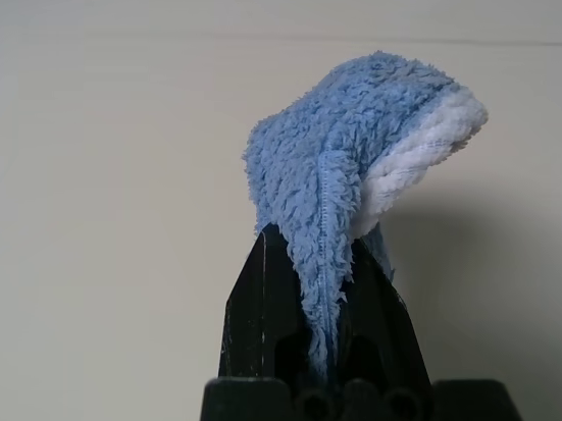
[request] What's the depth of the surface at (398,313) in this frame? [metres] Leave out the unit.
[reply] 0.084
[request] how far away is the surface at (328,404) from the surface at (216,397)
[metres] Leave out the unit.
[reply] 0.018
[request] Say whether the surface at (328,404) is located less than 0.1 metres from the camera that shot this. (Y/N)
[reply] Y
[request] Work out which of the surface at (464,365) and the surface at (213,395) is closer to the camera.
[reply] surface at (213,395)
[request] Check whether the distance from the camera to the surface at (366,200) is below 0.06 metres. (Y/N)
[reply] N
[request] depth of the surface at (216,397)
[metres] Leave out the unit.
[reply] 0.061
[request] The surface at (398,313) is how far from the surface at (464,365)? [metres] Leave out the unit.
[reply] 0.141
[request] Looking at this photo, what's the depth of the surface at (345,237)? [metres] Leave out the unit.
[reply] 0.090
